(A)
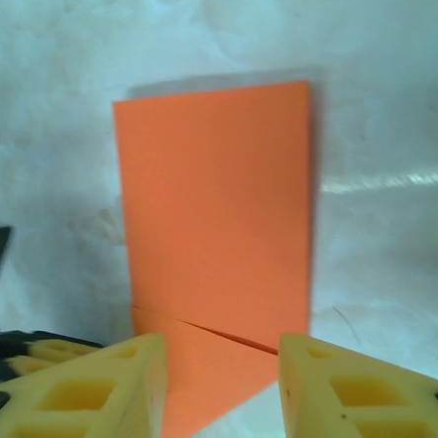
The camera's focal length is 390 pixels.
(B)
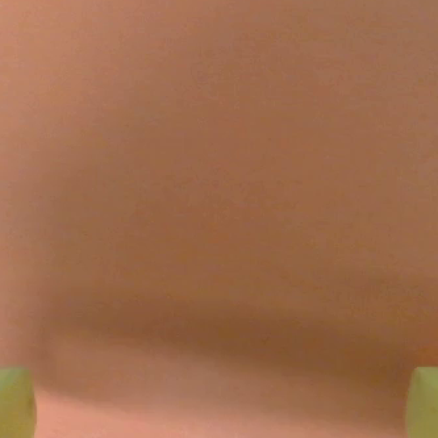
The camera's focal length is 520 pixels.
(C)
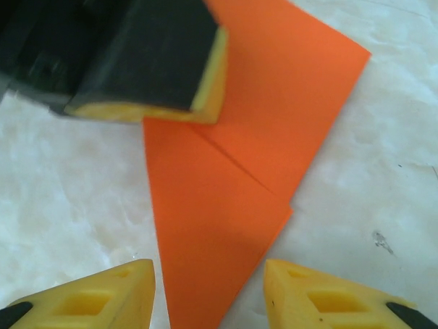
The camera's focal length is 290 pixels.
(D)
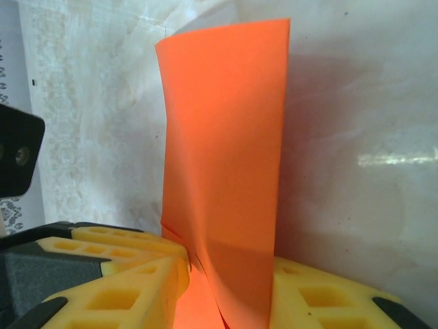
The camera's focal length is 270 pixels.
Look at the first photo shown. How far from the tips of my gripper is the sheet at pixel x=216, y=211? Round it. Roughly 7 centimeters
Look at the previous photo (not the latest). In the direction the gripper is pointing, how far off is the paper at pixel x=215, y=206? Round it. Roughly 5 centimeters
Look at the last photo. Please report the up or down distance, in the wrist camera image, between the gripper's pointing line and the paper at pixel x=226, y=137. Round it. 4 centimeters up
